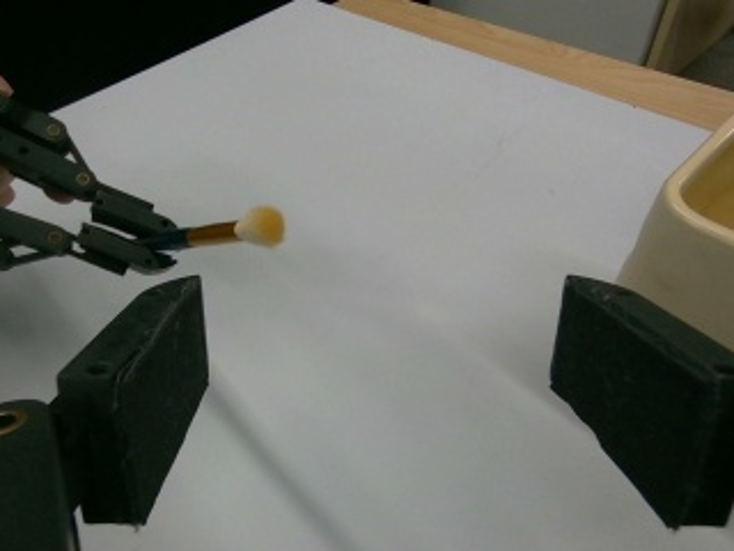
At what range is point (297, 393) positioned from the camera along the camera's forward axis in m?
0.248

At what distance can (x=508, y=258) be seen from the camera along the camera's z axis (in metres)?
0.296

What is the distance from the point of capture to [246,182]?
0.365 metres

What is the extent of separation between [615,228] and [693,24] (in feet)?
4.638

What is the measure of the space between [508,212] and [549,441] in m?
0.149

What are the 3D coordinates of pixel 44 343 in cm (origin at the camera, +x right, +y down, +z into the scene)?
(-19.0, 4.0, 28.1)

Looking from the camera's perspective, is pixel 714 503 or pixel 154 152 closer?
pixel 714 503

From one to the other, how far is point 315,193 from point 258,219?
22.2 centimetres

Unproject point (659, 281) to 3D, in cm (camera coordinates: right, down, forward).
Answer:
(9.9, 0.2, 17.5)

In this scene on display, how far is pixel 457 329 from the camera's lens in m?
0.266

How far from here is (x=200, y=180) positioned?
1.224ft

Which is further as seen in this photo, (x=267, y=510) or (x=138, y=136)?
(x=138, y=136)

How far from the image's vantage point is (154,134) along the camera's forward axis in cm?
42.3

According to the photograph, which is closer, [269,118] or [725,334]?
[725,334]

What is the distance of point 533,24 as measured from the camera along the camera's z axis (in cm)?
147.3

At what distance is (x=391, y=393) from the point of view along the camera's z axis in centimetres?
24.5

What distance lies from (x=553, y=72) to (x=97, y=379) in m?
0.484
